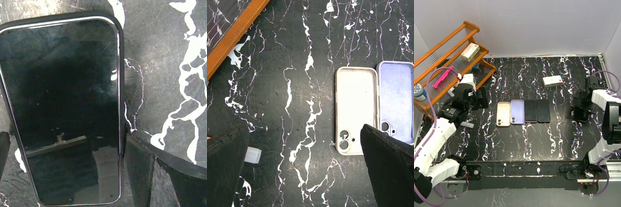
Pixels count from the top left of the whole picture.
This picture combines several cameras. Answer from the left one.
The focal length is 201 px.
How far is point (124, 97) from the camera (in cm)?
13.6
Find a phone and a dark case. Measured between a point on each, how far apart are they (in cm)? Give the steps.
Phone: pixel (64, 115), depth ~ 13.2 cm
Dark case: pixel (54, 18), depth ~ 10.7 cm
Gap in the image plane ~ 5.2 cm
Depth gap = 13.2 - 10.7 = 2.5 cm
Total distance = sqrt(gap in the image plane**2 + depth gap**2) = sqrt(5.2**2 + 2.5**2) = 5.8 cm
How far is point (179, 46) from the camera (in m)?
0.120
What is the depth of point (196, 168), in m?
0.079
